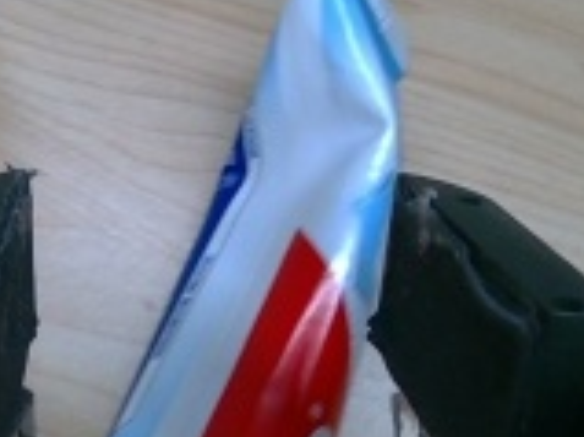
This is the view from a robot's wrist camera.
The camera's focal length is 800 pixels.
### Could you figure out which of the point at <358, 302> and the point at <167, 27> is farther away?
The point at <167, 27>

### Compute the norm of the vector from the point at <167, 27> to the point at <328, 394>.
11.2 centimetres

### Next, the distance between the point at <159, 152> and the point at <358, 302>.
7.1 centimetres

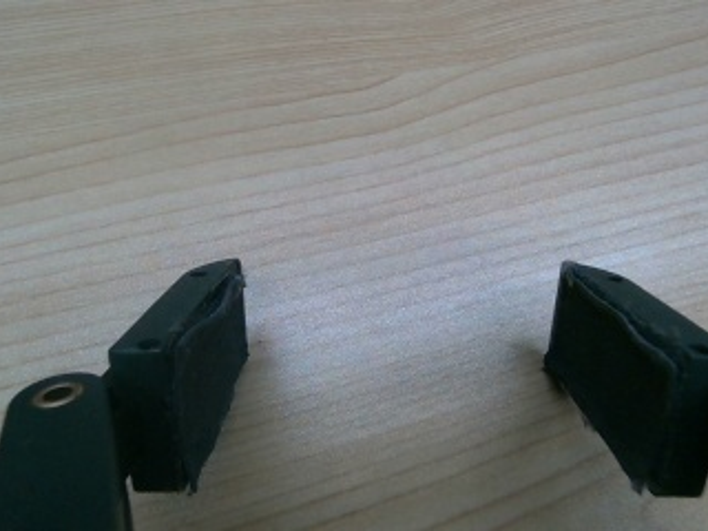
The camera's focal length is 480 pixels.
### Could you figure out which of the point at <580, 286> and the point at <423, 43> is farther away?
The point at <423, 43>

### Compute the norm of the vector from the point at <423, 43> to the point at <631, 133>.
7.3 centimetres

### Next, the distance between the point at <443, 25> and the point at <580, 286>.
12.3 centimetres

